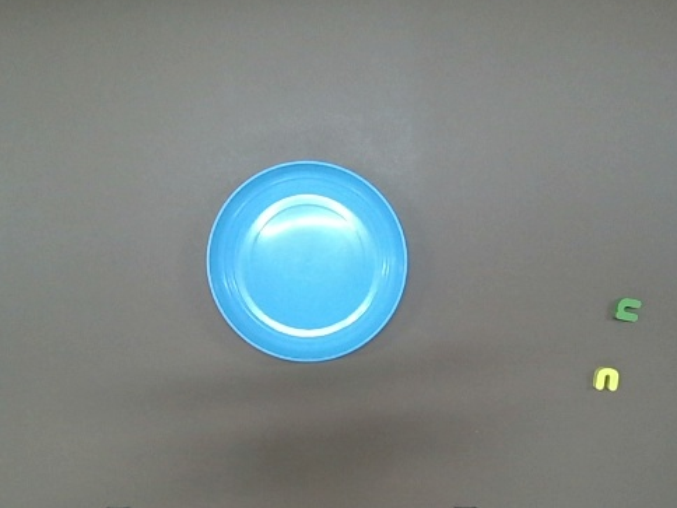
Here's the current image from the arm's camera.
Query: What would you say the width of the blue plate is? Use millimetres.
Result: 196 mm
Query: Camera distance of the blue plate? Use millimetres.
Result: 551 mm
